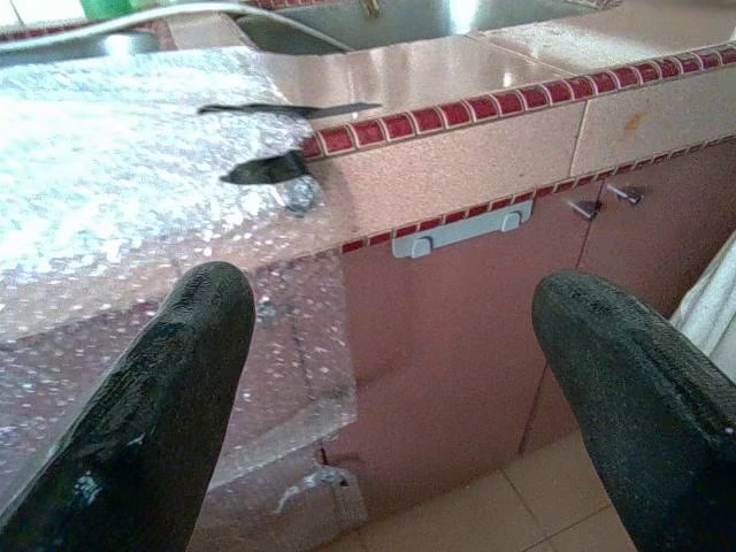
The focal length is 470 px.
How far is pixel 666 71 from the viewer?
1.126ft

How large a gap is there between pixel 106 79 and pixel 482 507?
0.857 metres

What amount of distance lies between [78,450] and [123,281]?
0.702 feet

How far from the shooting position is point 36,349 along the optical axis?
0.858 ft

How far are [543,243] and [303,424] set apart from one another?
0.299m

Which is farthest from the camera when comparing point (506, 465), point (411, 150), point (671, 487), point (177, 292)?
point (506, 465)

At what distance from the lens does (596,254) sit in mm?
535

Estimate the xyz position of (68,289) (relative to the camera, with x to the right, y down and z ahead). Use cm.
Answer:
(-15.5, 0.7, 23.7)

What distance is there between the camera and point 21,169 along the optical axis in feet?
0.753

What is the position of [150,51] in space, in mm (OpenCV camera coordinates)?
(-283, -286, 589)

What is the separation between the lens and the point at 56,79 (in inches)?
11.55

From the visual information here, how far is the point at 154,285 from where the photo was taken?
25.6 cm

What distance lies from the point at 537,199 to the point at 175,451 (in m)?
0.426

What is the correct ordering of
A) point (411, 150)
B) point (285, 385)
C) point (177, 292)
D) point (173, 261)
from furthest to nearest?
1. point (285, 385)
2. point (411, 150)
3. point (173, 261)
4. point (177, 292)

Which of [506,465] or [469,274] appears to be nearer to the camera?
[469,274]

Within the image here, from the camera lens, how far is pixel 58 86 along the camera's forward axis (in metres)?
0.286

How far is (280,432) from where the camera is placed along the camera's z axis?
41.6cm

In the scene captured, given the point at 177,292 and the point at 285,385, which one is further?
the point at 285,385

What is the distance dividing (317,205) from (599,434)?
21.2cm

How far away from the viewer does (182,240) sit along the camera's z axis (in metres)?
0.243

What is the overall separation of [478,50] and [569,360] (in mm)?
367

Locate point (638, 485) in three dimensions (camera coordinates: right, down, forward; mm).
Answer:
(40, 31, 70)
